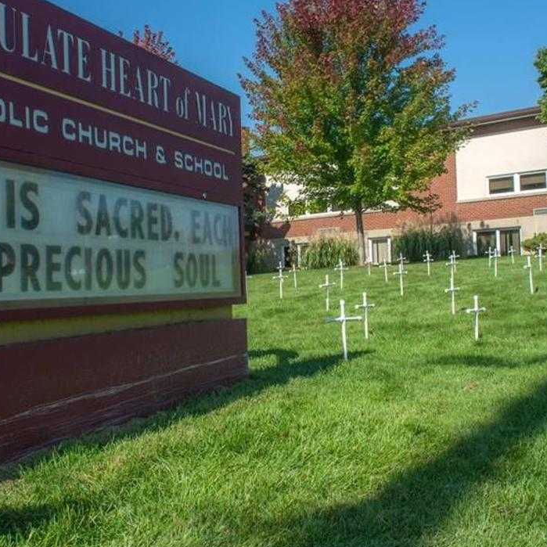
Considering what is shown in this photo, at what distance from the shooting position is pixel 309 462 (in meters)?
4.28

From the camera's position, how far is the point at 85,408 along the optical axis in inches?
193

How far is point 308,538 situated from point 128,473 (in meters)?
1.25

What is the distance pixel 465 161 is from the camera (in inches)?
1400

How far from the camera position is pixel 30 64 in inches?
184

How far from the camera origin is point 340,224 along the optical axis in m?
37.9

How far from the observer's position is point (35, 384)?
14.7ft

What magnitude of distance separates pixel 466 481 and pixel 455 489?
0.51 feet

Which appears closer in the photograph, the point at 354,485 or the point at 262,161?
the point at 354,485

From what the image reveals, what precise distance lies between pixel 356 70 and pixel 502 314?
1555 centimetres

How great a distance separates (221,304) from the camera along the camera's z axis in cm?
682

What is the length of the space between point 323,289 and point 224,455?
529 inches

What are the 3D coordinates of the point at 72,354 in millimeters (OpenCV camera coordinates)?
(-1328, 532, 4803)

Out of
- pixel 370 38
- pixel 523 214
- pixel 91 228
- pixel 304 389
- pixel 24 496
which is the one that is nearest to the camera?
pixel 24 496

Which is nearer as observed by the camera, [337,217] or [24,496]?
[24,496]

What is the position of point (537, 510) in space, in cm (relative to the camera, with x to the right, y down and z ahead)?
(127, 114, 354)

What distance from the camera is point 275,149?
86.5ft

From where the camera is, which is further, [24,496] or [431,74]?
[431,74]

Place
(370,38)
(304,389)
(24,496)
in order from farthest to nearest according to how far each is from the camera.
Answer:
(370,38), (304,389), (24,496)

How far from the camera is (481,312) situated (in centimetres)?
1215

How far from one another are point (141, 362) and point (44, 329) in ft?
3.38

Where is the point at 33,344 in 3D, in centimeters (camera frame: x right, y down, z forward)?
(-148, 44, 448)

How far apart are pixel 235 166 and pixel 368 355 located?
2882 millimetres
